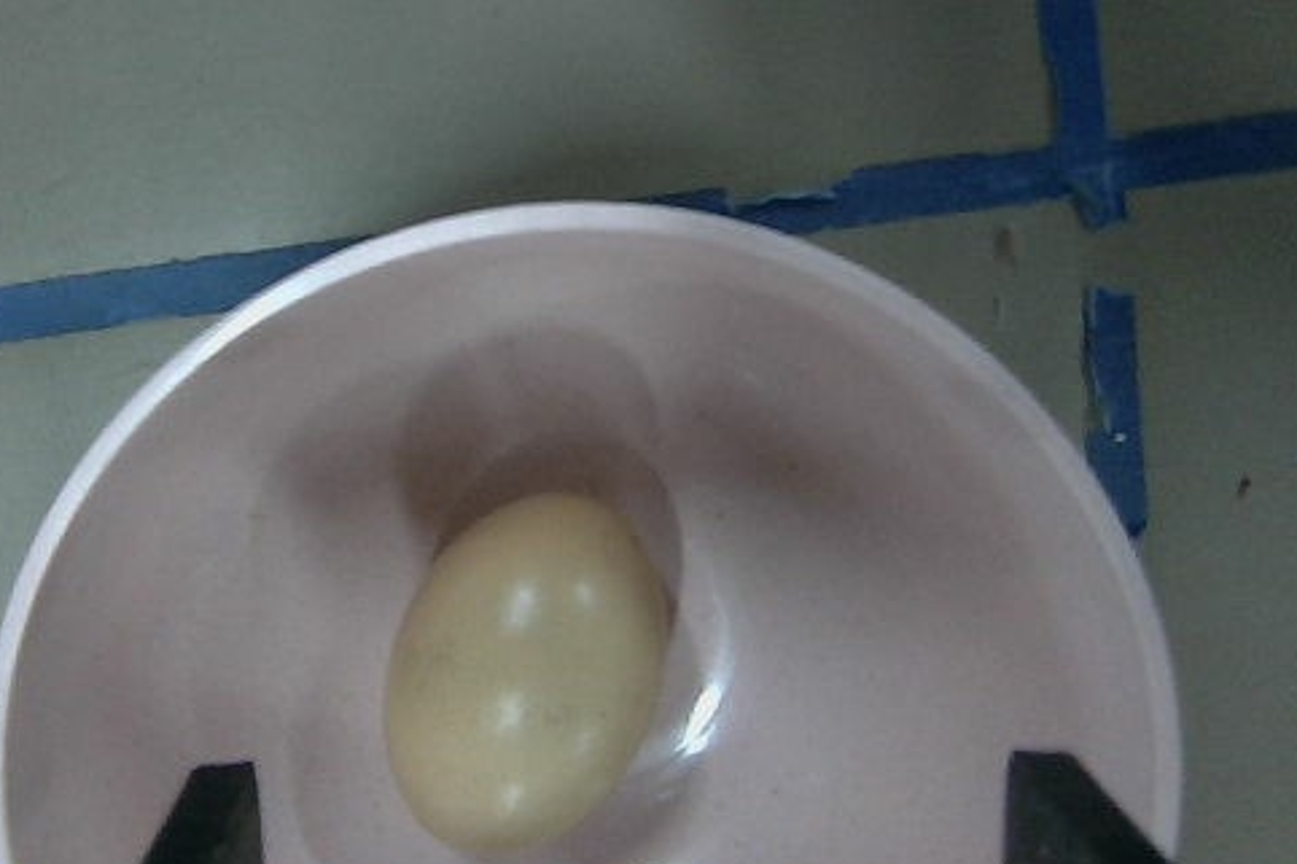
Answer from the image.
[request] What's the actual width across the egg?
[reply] ~4.3 cm
